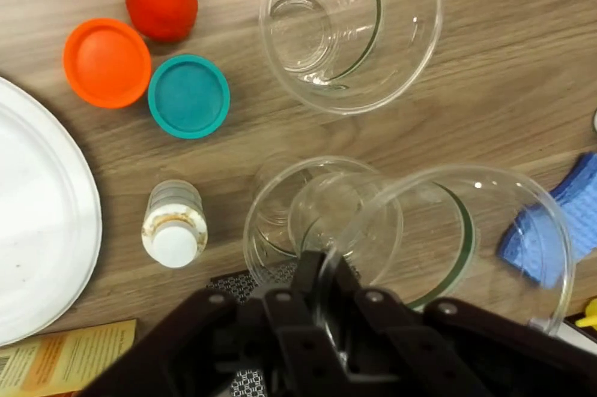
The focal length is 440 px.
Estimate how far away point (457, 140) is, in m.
0.361
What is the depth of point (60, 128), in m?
0.304
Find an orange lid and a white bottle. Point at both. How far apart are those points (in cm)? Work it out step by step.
Orange lid: at (108, 68), depth ≈ 26.4 cm
White bottle: at (175, 232), depth ≈ 25.8 cm
Gap across the image ≈ 10.7 cm
Depth gap = 26.4 - 25.8 = 0.6 cm
Total distance = sqrt(gap across the image^2 + depth gap^2) = sqrt(10.7^2 + 0.6^2) = 10.7 cm
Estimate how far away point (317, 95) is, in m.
0.335
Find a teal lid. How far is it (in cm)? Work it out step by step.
Location: (188, 92)
Edge pixels: (178, 56), (199, 137)
Span in the image = sqrt((199 - 178)^2 + (137 - 56)^2) = 84 px
Physical span ≈ 5.0 cm
Distance from the camera = focal length * physical span / span in the image = 440 * 5.0 / 84 = 26.2 cm
